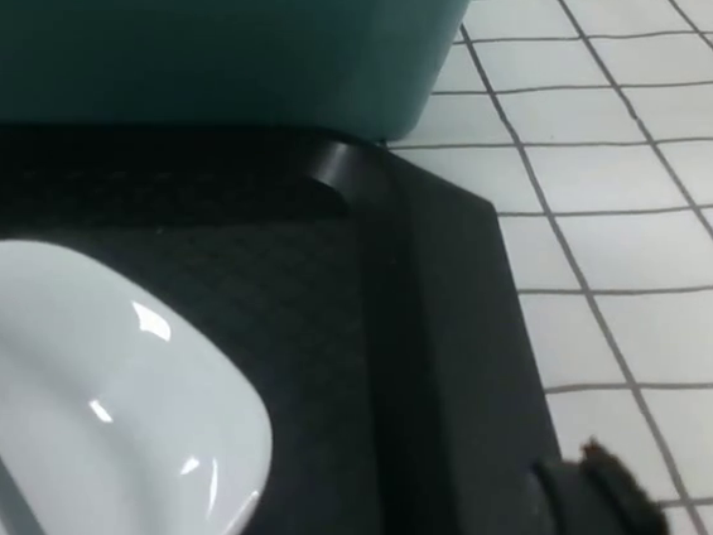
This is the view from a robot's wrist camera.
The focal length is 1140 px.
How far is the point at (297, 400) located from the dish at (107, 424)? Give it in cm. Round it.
5 centimetres

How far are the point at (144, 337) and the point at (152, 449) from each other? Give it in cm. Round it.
3 centimetres

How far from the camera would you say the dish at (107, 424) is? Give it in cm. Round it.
28 centimetres

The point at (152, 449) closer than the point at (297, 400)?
yep

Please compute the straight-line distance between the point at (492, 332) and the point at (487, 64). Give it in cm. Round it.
19 centimetres

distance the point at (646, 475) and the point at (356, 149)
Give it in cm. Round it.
14 centimetres

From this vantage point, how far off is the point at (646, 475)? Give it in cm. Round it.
30 centimetres

